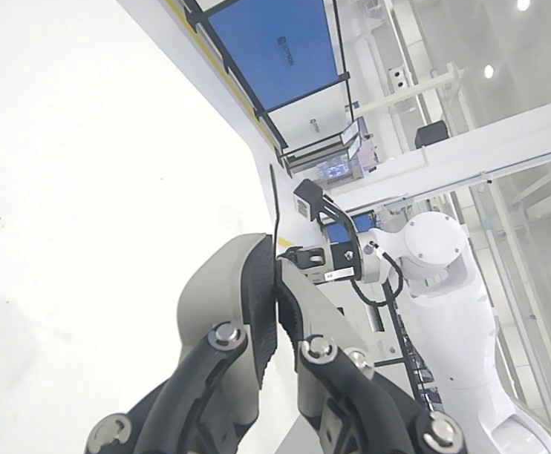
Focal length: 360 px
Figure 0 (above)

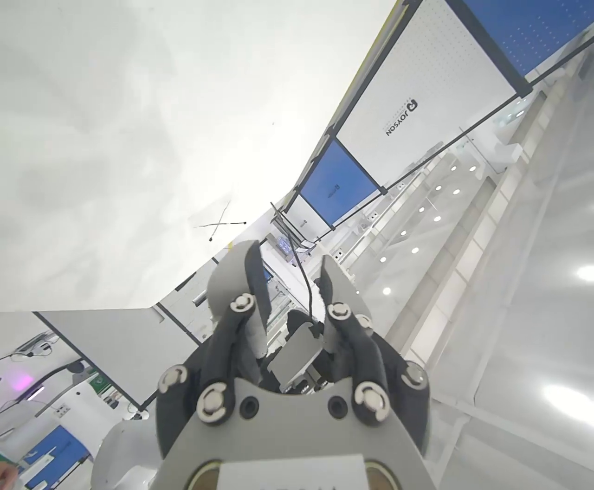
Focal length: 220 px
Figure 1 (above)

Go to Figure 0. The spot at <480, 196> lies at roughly 459cm from the camera.
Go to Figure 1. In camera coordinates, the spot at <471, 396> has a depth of 258cm.
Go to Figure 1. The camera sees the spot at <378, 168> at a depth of 231cm.
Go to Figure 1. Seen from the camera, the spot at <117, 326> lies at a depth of 101cm.
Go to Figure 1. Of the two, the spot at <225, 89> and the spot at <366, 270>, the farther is the spot at <366, 270>.
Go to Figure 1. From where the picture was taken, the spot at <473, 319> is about 316cm away.
